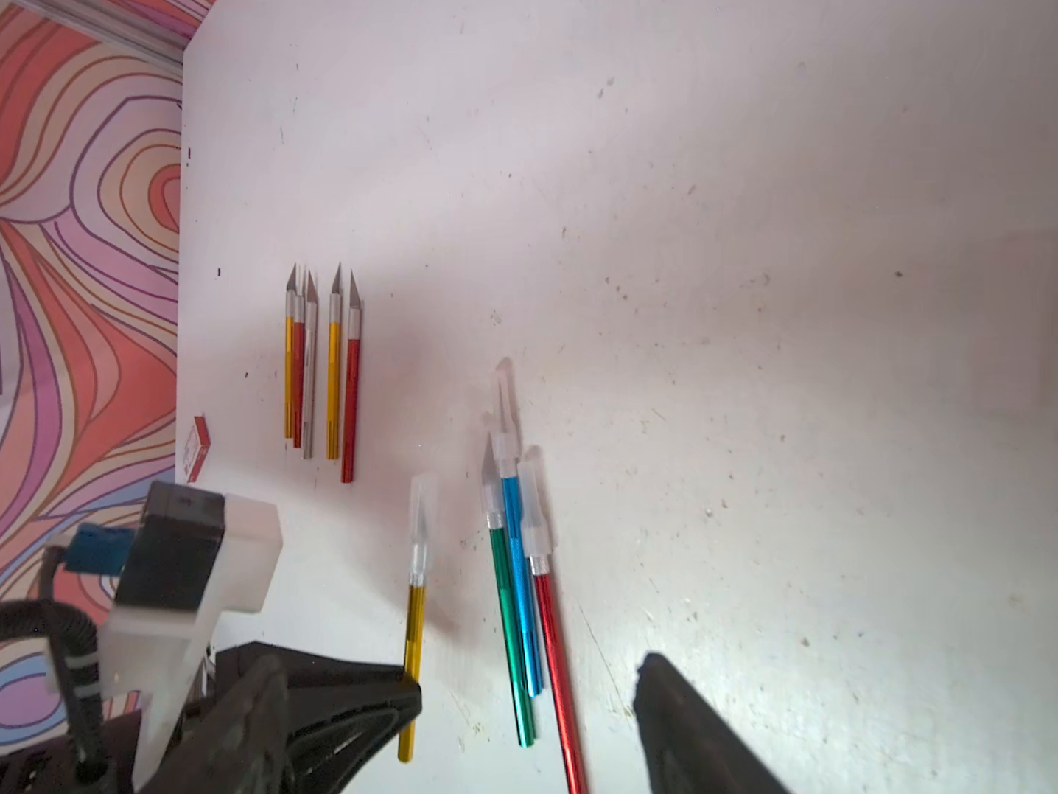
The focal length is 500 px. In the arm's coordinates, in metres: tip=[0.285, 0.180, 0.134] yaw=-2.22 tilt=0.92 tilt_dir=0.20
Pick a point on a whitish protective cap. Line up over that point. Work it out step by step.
Whitish protective cap: pixel (426, 485)
Spot straight below the gripper: (704, 573)
Offset right in the picture ≈ -0.157 m
Offset up in the picture ≈ 0.023 m
Picture right, in the arm's axes = (cos(yaw), sin(yaw)) = (cos(-2.22), sin(-2.22)) = (-0.605, -0.797)
Picture up, in the arm's axes = (-sin(yaw), cos(yaw)) = (0.797, -0.605)
Move = offset right × picture right + offset up × picture up = -0.157 × (-0.605, -0.797) + 0.023 × (0.797, -0.605) = (0.113, 0.111) m
Goal = tip + move = (0.285, 0.180) + (0.113, 0.111) = (0.398, 0.291) m
Distance to move = √(0.113² + 0.111²) = 0.158 m
Lined up already (within 0.02 m)? 0.158 ≥ 0.02, so no
